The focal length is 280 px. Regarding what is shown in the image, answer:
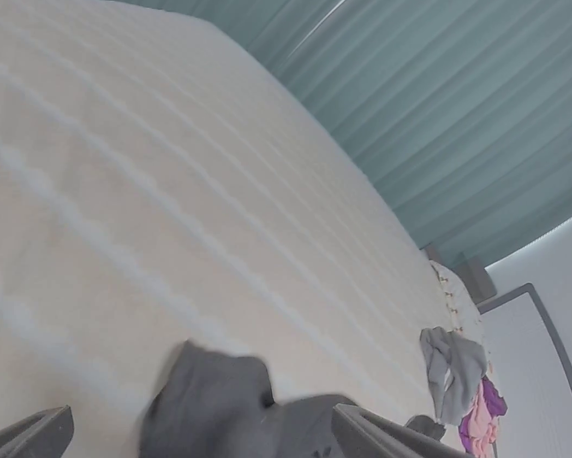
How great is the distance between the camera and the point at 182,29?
0.678 metres

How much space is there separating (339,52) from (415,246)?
964 mm

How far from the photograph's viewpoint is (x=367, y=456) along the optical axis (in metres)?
0.068

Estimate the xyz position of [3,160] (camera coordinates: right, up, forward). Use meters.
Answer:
(-0.189, 0.058, 0.133)

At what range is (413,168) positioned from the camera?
156.2 cm

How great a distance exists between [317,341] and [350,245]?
0.285 metres

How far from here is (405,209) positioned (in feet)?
5.538

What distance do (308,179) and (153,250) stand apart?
0.427 m

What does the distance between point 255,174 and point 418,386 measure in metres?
0.481

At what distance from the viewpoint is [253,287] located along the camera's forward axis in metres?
0.266

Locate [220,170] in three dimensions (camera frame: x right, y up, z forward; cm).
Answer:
(-7.7, 7.3, 34.2)

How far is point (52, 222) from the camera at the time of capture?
14.4 centimetres

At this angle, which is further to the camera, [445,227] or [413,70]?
[445,227]

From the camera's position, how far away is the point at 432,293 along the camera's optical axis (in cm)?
105.8

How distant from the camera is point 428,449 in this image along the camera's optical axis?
0.190ft

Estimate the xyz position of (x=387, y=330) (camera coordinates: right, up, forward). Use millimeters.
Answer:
(183, -169, 481)

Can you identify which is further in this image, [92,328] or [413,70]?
[413,70]

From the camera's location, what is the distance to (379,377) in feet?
1.216

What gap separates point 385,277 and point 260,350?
47.3cm

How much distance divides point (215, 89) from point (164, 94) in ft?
0.582

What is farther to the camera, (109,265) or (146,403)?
(109,265)

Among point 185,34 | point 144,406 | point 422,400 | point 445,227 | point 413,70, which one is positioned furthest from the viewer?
point 445,227

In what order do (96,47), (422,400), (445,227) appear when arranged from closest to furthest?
(96,47) < (422,400) < (445,227)
